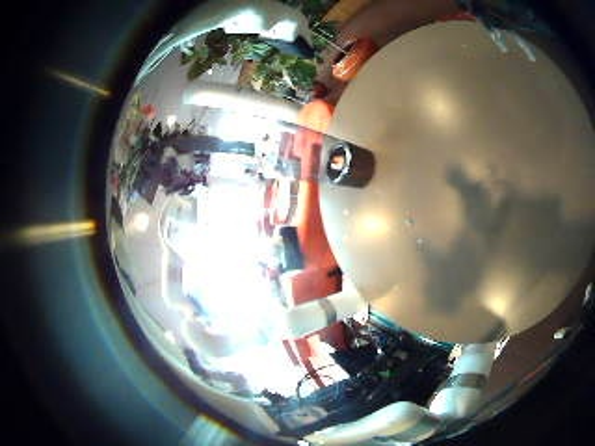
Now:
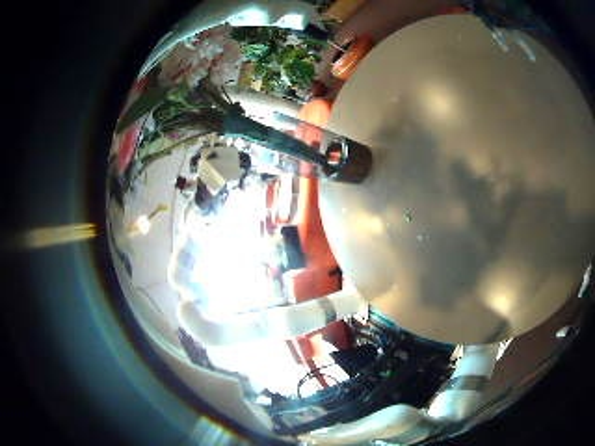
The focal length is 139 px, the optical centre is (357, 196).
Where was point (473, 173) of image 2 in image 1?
[471, 178]
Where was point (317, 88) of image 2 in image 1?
[317, 88]
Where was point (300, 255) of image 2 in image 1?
[298, 256]
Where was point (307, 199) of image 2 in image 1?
[307, 200]
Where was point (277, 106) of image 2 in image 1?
[277, 107]
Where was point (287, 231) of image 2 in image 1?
[285, 232]
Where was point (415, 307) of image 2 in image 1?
[416, 307]
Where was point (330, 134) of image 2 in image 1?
[332, 140]
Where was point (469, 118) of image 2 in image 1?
[470, 124]
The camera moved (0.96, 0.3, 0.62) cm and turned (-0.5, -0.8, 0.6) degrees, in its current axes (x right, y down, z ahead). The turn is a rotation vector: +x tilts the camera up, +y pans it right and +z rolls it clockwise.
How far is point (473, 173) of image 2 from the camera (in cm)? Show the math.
Same point in image 1: (471, 178)
Lens distortion: too large to triangulate
Estimated depth ≈ 18.0 cm
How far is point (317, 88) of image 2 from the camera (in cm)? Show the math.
Same point in image 1: (317, 88)
Lens distortion: too large to triangulate
Estimated depth ≈ 225.9 cm
